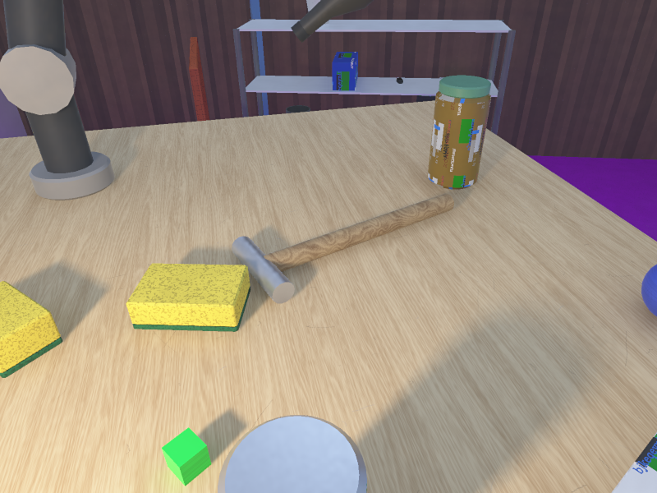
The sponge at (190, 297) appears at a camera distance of 18.7 inches.
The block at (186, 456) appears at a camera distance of 13.5 inches.
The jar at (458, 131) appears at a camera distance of 26.9 inches.
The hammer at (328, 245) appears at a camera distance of 22.7 inches.
